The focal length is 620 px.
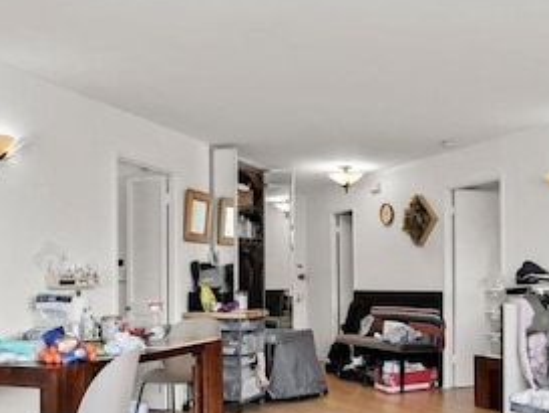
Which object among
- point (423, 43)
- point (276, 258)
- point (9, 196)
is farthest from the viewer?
point (276, 258)

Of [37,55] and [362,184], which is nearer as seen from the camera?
[37,55]

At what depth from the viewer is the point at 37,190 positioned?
418 centimetres

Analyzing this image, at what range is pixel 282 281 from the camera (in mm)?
7376

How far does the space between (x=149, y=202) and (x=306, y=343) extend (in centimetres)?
188

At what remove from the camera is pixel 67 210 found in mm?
4402

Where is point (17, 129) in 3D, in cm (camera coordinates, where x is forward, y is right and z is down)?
(409, -150, -43)

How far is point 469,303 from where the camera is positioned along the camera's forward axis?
595 centimetres

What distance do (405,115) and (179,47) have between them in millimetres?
1944

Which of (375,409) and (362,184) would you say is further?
(362,184)

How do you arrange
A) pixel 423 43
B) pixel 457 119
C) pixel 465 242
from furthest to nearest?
pixel 465 242 → pixel 457 119 → pixel 423 43

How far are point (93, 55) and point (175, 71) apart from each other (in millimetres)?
461

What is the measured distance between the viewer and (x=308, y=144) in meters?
5.86

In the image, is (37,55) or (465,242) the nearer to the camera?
(37,55)

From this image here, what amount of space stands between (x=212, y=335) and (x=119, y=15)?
209cm

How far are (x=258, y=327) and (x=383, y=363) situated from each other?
60.1 inches

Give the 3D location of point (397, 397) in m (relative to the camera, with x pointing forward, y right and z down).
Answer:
(5.48, 1.14, 1.78)

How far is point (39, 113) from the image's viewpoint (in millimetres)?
4258

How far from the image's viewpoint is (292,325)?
7137 mm

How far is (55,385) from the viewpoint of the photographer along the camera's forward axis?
9.91ft

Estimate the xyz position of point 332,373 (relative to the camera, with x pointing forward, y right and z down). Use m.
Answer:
(6.95, 0.69, 1.94)

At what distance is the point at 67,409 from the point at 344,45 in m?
2.31

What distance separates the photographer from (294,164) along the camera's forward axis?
6.81 meters
